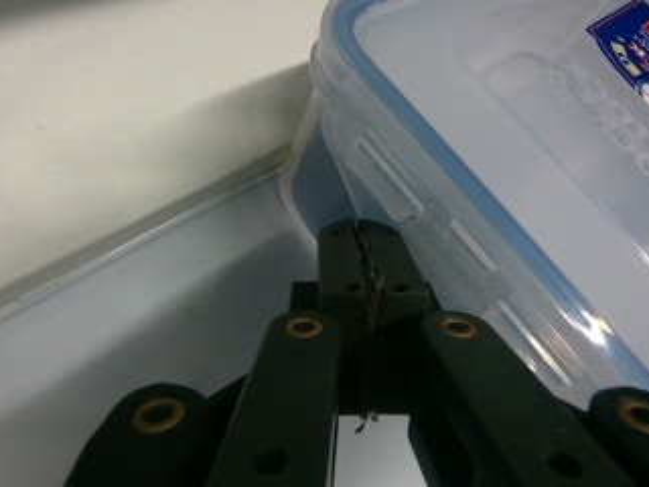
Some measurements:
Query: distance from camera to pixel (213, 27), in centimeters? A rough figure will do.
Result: Approximately 16cm.
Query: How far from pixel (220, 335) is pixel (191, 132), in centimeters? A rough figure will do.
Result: Approximately 6cm.
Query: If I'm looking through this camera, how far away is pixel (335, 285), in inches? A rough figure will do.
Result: Approximately 3in.
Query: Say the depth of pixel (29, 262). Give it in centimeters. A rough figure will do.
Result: Approximately 11cm.
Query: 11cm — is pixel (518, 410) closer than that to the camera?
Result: Yes.
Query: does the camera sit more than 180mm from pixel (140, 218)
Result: No.
